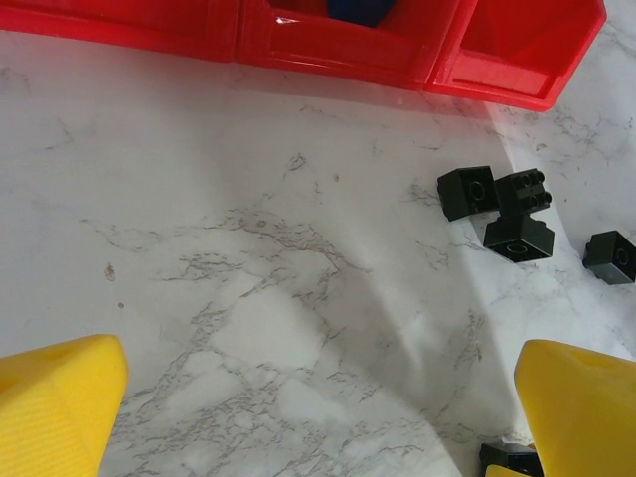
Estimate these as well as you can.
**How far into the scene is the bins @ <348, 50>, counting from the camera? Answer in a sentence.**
From where the picture was taken, the bins @ <348, 50> are about 0.216 m away.

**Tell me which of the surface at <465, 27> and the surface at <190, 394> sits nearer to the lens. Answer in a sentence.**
Out of the surface at <465, 27> and the surface at <190, 394>, closest to the camera is the surface at <190, 394>.

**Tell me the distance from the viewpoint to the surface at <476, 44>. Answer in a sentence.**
Seen from the camera, the surface at <476, 44> lies at a depth of 0.317 m.

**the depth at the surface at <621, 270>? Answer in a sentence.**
The estimated depth of the surface at <621, 270> from the camera is 0.300 m.

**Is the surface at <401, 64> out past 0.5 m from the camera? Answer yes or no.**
No

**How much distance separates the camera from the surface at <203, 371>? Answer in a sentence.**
In this image, the depth of the surface at <203, 371> is roughly 0.189 m.

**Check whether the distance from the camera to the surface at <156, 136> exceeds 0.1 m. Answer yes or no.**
Yes

